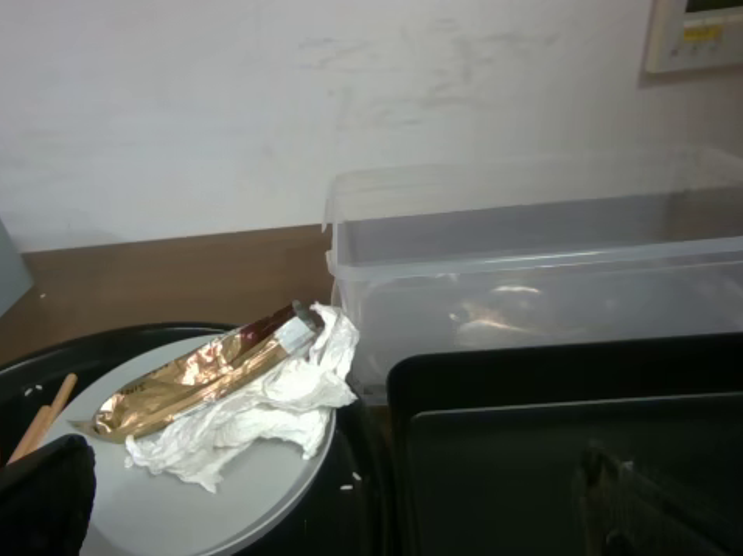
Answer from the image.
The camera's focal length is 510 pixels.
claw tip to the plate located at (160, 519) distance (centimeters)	22.9
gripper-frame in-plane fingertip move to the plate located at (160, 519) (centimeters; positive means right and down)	[-9.6, 16.6]
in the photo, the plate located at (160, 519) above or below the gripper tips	below
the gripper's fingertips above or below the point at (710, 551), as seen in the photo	above
